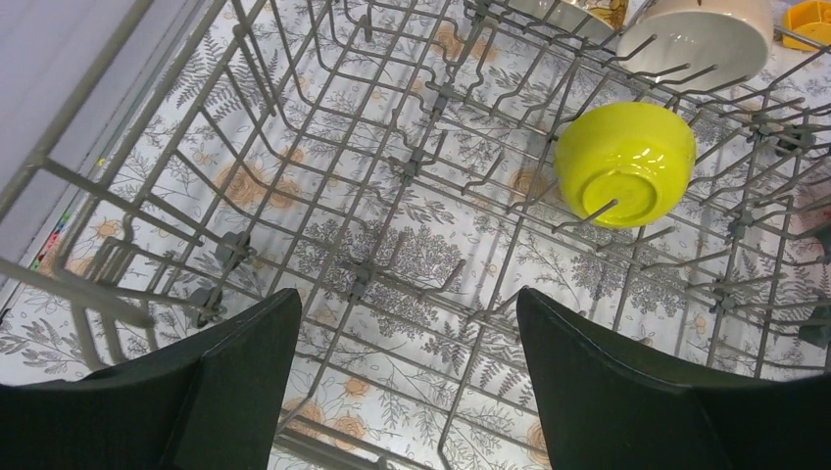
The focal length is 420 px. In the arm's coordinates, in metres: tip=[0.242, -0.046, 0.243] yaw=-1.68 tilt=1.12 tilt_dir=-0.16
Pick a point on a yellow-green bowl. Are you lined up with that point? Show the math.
Yellow-green bowl: at (624, 151)
Where the gripper would land if lowered straight down: (383, 324)
Gap right in the image ~ 0.177 m
Gap up in the image ~ 0.127 m
Image right, in the arm's axes = (cos(yaw), sin(yaw)) = (cos(-1.68), sin(-1.68)) = (-0.109, -0.994)
Image up, in the arm's axes = (-sin(yaw), cos(yaw)) = (0.994, -0.109)
Move = gap right * image right + gap up * image up = 0.177 * (-0.109, -0.994) + 0.127 * (0.994, -0.109) = (0.107, -0.190) m
Goal = tip + move = (0.242, -0.046) + (0.107, -0.190) = (0.349, -0.236) m
Distance to move = sqrt(0.107**2 + (-0.190)**2) = 0.218 m
Lined up (within 0.02 m)? 0.218 >= 0.02, so no
